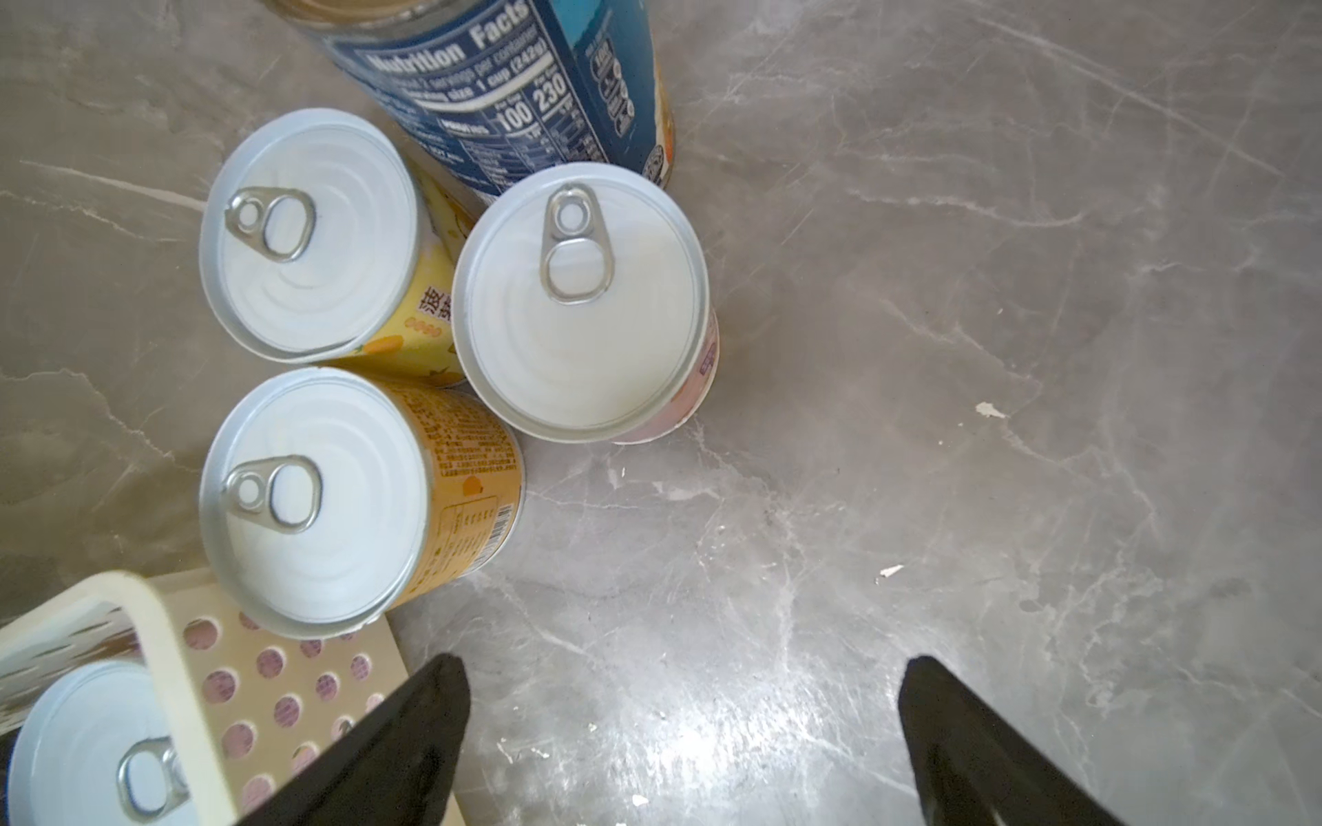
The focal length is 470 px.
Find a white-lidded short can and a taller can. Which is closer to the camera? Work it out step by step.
White-lidded short can: pixel (585, 319), depth ≈ 13.5 cm
Taller can: pixel (520, 87), depth ≈ 11.1 cm
Comparison: 11.1 < 13.5
Answer: taller can
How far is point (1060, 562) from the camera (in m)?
0.17
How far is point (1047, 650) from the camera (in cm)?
17.0
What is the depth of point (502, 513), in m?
0.18
